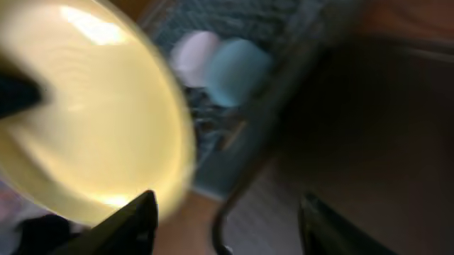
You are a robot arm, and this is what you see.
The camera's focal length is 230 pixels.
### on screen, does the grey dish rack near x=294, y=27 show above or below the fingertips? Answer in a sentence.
The grey dish rack near x=294, y=27 appears above the fingertips in the photo.

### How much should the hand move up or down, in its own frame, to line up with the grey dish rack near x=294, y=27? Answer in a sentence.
Move the gripper 6 cm up.

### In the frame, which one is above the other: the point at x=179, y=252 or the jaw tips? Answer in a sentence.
The jaw tips appear above the point at x=179, y=252 in the frame.

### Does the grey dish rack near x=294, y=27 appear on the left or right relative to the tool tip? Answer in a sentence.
I'd say right.

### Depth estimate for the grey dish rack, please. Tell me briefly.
Maybe 32 cm.

